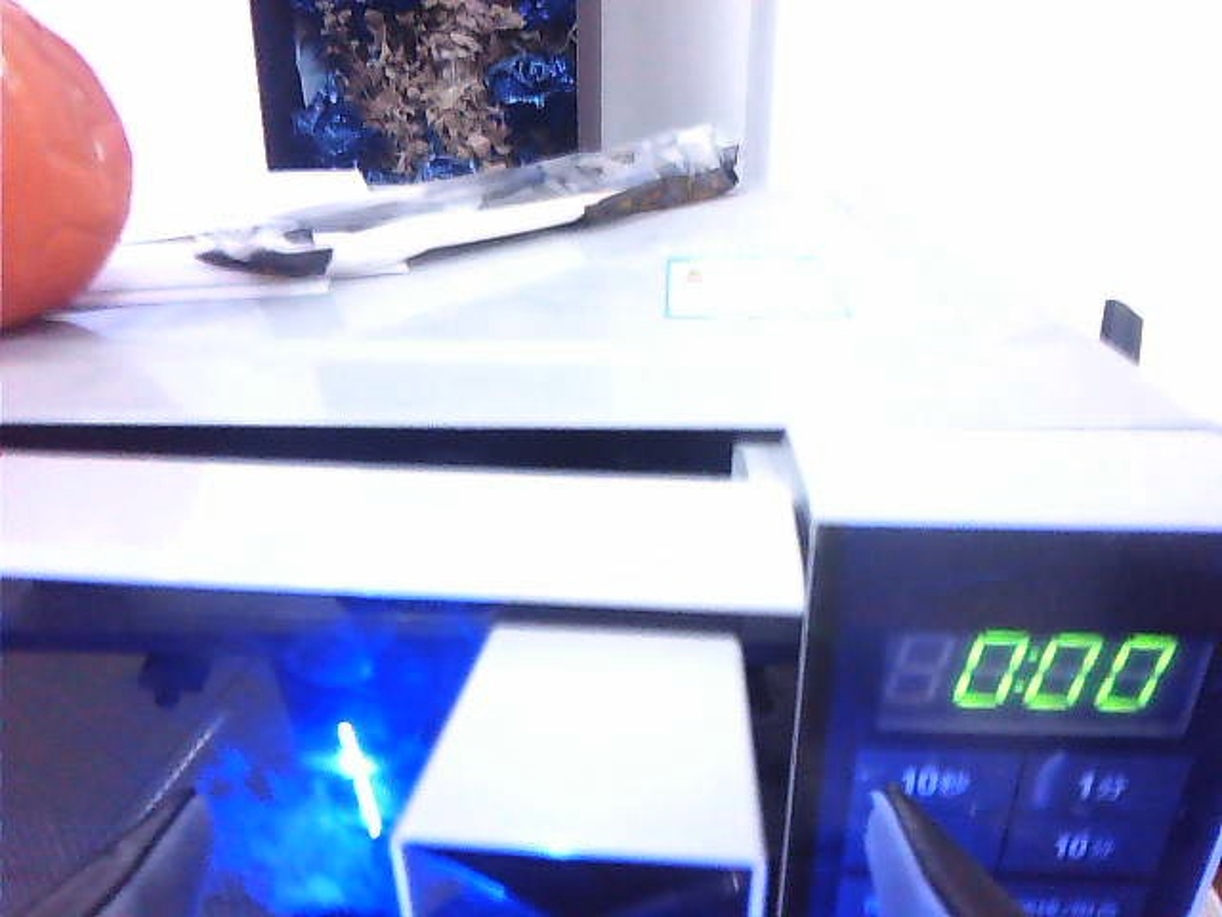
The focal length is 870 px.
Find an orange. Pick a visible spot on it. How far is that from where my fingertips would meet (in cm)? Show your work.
Where the fingertips would meet: at (540, 793), depth ≈ 9.6 cm
Orange: at (65, 167), depth ≈ 17.8 cm
Ahead = object depth − fingertip depth = 17.8 − 9.6 = 8.2 cm
Right of the fingertips ≈ -10.5 cm
Down from the fingertips ≈ -9.6 cm
Distance = √(ahead² + right² + down²) = √(8.2² + (-10.5)² + (-9.6)²) = 16.4 cm
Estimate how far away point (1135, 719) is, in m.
0.14
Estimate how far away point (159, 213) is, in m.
0.31
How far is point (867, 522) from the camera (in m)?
0.13
